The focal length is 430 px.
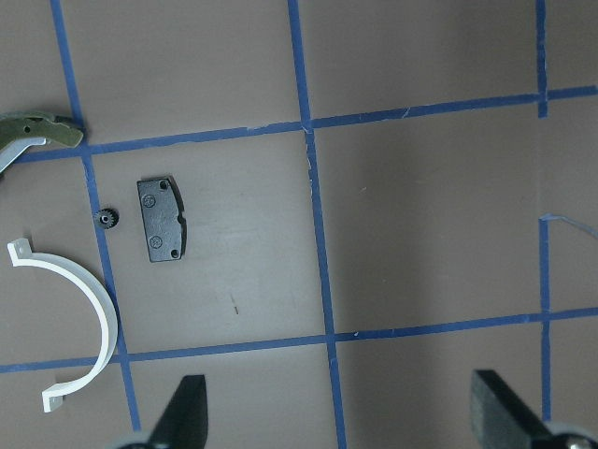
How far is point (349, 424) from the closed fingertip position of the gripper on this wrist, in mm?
394

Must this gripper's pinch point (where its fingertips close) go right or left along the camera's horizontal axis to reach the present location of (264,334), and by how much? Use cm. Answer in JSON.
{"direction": "left", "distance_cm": 5.4}

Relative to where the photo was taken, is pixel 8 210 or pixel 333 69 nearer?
pixel 333 69

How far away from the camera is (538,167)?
454 millimetres

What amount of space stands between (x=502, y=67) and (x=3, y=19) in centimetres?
51.1

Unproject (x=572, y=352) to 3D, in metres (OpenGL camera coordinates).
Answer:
(0.306, -0.143, -0.489)

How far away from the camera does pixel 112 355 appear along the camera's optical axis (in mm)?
502

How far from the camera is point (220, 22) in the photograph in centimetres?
43.7

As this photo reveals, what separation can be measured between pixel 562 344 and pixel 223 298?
15.19 inches

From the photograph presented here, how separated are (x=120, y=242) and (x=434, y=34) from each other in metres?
0.397

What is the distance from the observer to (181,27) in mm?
438

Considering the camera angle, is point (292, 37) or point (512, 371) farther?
point (512, 371)

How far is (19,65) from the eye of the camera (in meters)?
0.449

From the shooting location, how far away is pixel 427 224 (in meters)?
0.467

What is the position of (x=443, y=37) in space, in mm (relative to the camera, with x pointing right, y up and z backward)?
(142, 189, -434)

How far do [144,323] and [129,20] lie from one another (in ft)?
1.064

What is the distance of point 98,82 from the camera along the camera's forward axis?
450 mm

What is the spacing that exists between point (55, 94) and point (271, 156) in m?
0.235

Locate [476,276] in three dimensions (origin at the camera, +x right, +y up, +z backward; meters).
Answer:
(0.192, -0.055, -0.476)

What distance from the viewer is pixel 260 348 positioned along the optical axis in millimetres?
497

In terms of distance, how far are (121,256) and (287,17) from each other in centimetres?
30.9

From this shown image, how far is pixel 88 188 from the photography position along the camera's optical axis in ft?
1.540

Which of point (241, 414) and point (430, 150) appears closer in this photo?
point (430, 150)

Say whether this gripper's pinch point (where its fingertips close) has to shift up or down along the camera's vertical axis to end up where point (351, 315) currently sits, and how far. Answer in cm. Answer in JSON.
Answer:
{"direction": "down", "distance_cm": 4.3}

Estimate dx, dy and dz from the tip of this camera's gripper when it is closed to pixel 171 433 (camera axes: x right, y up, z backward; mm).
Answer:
(-46, 5, 50)
